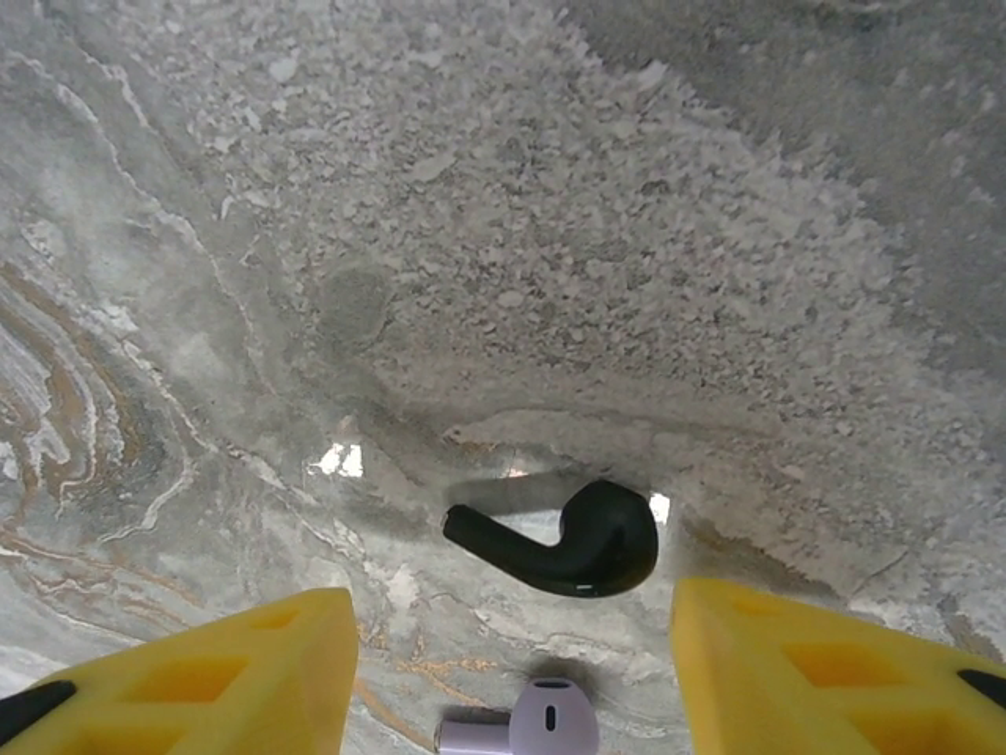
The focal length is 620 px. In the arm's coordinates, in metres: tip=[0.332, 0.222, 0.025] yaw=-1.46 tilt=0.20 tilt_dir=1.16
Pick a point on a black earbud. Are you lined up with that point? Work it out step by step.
Black earbud: at (569, 540)
Spot straight below the gripper: (517, 586)
Gap right in the image: about 0.008 m
Gap up in the image: about 0.008 m
Image right, in the arm's axes = (cos(yaw), sin(yaw)) = (cos(-1.46), sin(-1.46)) = (0.111, -0.994)
Image up, in the arm's axes = (-sin(yaw), cos(yaw)) = (0.994, 0.111)
Move = gap right * image right + gap up * image up = 0.008 * (0.111, -0.994) + 0.008 * (0.994, 0.111) = (0.009, -0.007) m
New position = tip + move = (0.332, 0.222) + (0.009, -0.007) = (0.341, 0.215) m
Distance to move = sqrt(0.009^2 + (-0.007)^2) = 0.011 m
Lined up (within 0.02 m)? 0.011 < 0.02, so yes
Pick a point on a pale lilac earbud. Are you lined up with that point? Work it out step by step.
Pale lilac earbud: at (527, 729)
Spot straight below the gripper: (517, 586)
Gap right in the image: about 0.002 m
Gap up in the image: about -0.031 m
Image right, in the arm's axes = (cos(yaw), sin(yaw)) = (cos(-1.46), sin(-1.46)) = (0.111, -0.994)
Image up, in the arm's axes = (-sin(yaw), cos(yaw)) = (0.994, 0.111)
Move = gap right * image right + gap up * image up = 0.002 * (0.111, -0.994) + (-0.031) * (0.994, 0.111) = (-0.031, -0.005) m
New position = tip + move = (0.332, 0.222) + (-0.031, -0.005) = (0.301, 0.217) m
Distance to move = sqrt((-0.031)^2 + (-0.005)^2) = 0.031 m
Lined up (within 0.02 m)? 0.031 >= 0.02, so no
